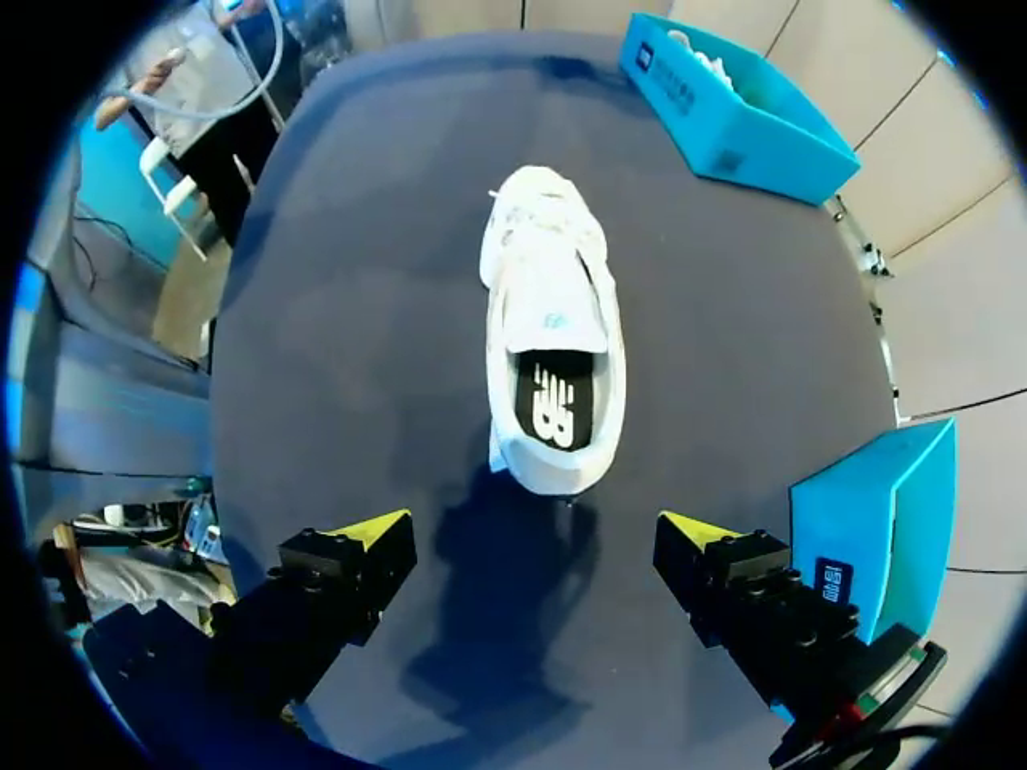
In the real world, how wide is the shoe?
=> 8.4 centimetres
hey which is further back, the shoe or the insole
=> the insole
Measure the straight-line distance from the shoe located at (x=554, y=344) to the insole located at (x=554, y=400).
=> 6.2 centimetres
